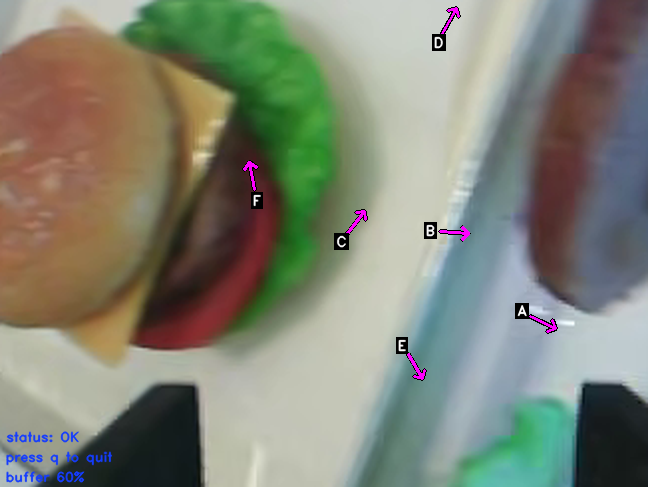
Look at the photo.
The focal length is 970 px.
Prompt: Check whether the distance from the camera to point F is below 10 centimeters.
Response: nope

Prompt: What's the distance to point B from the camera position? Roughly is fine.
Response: roughly 28 centimeters

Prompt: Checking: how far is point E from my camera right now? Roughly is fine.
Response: roughly 30 centimeters

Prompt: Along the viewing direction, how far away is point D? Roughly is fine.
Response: roughly 30 centimeters

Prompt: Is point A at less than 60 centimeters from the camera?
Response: yep

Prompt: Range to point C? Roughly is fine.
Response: roughly 31 centimeters

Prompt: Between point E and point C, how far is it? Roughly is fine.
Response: roughly 6 centimeters

